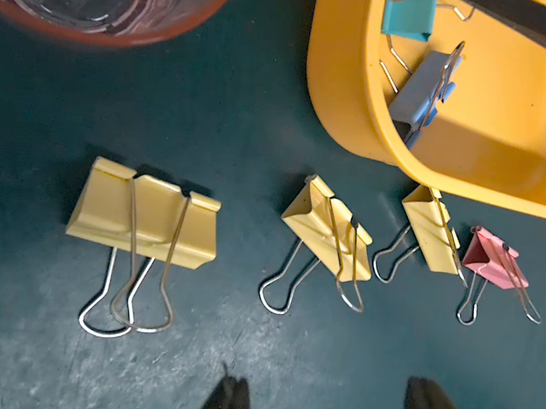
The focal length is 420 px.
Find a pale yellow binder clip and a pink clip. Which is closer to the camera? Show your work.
Pale yellow binder clip: pixel (124, 199), depth ≈ 15.4 cm
Pink clip: pixel (487, 256), depth ≈ 28.1 cm
Compare the depths: 15.4 < 28.1
Closer: pale yellow binder clip
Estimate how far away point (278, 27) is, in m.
0.196
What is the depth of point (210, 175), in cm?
18.4
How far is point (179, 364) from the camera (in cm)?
18.2
